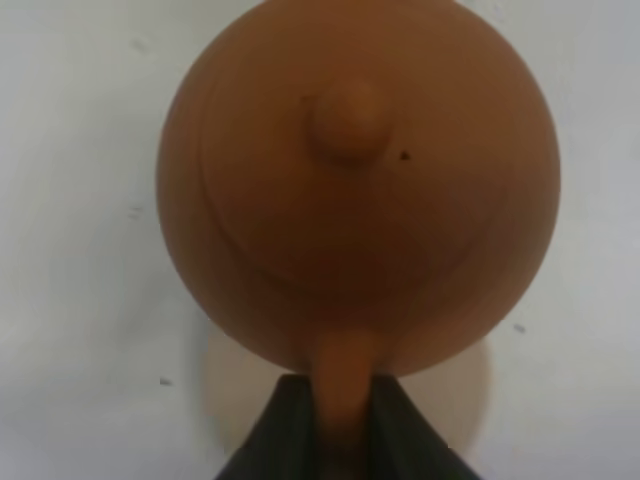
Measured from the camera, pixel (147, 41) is twenty-two centimetres away.
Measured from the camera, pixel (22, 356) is twenty-three centimetres away.
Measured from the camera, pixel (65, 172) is twenty-three centimetres away.
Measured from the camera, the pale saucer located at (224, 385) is twenty-three centimetres away.
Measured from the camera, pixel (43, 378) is twenty-three centimetres away.
